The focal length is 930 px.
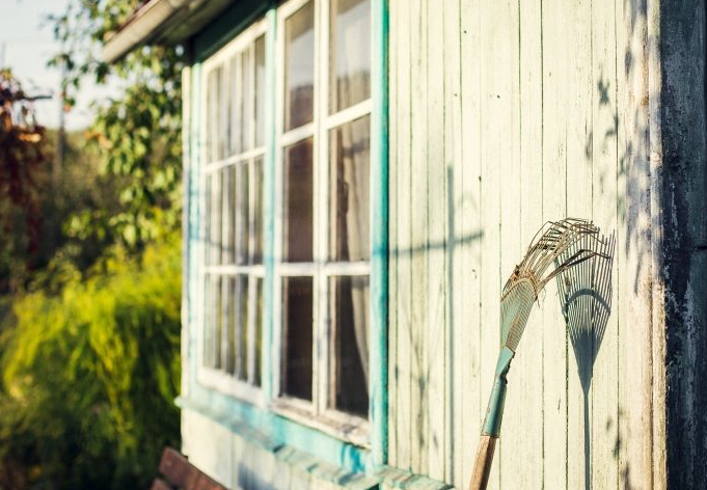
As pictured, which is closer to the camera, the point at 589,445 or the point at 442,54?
the point at 589,445

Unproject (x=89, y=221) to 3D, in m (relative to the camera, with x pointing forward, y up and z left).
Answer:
(9.02, 0.23, 2.59)

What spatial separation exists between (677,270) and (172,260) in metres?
6.72

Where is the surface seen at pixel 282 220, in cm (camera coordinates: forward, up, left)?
(445, 12, 34)

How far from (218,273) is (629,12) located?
354 centimetres

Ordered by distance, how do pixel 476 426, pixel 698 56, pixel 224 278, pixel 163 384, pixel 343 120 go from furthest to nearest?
pixel 163 384 → pixel 224 278 → pixel 343 120 → pixel 476 426 → pixel 698 56

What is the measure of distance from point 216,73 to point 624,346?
3.77 m

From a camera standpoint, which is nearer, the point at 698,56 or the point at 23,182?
the point at 698,56

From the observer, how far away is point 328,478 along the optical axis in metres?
3.70

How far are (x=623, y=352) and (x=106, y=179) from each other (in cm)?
1570

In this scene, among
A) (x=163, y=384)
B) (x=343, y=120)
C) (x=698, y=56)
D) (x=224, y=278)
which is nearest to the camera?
(x=698, y=56)

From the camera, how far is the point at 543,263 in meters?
2.40

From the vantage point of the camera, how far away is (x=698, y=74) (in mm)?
2294

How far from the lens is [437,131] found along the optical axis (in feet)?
10.4

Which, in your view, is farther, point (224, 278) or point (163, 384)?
point (163, 384)

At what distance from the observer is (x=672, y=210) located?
2.24m

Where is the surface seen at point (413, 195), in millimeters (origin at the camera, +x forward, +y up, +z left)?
(3310, 174, -211)

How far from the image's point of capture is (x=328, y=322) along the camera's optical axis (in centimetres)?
396

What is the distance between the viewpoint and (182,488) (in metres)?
4.89

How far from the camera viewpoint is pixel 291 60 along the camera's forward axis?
4.47 metres

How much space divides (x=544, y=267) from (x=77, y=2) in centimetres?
774

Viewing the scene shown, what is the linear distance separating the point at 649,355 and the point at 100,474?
6038 mm

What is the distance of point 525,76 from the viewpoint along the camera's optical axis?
273cm
